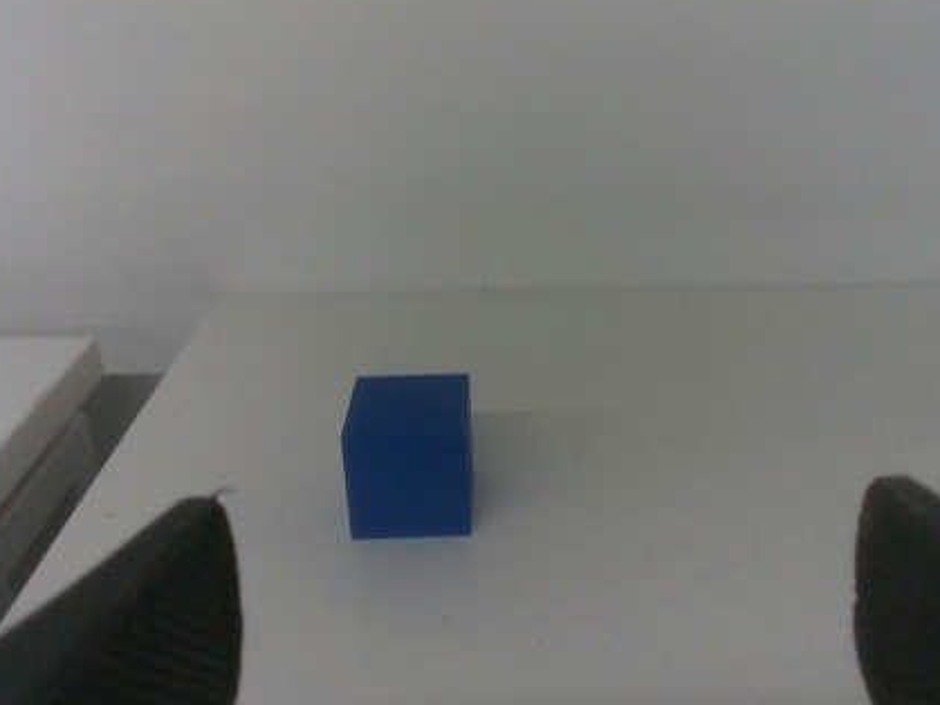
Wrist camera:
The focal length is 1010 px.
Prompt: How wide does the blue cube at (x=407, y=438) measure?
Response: 2.0 inches

